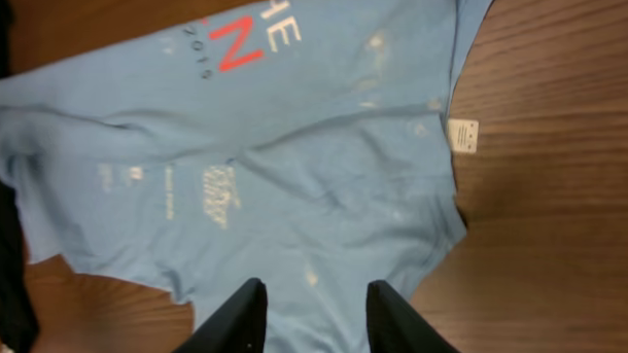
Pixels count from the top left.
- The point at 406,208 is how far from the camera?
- 0.296 m
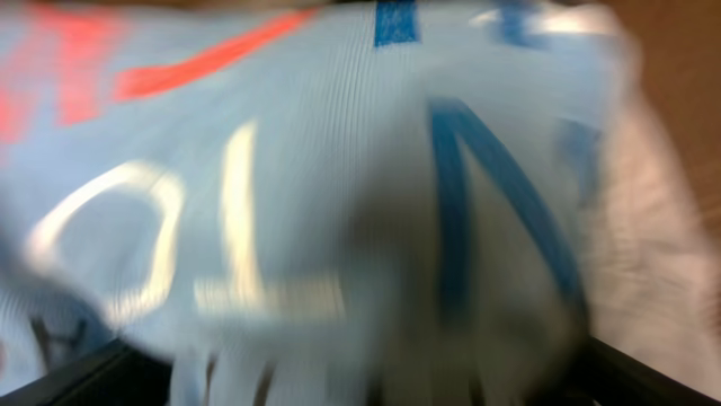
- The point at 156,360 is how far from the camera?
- 0.082 m
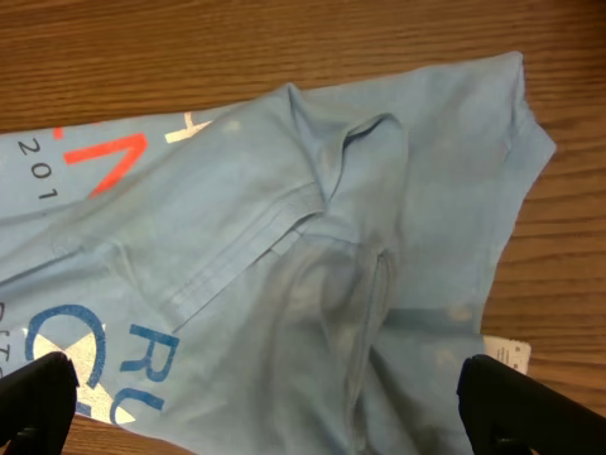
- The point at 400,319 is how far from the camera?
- 0.222 m
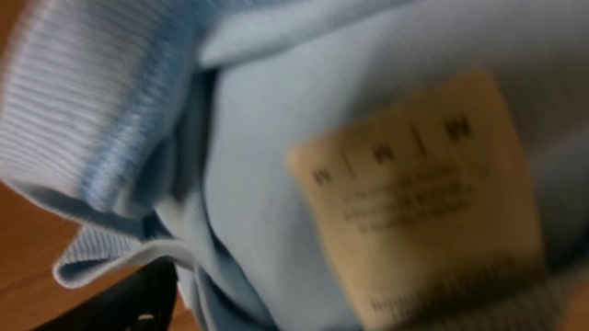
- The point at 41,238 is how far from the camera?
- 0.390 m
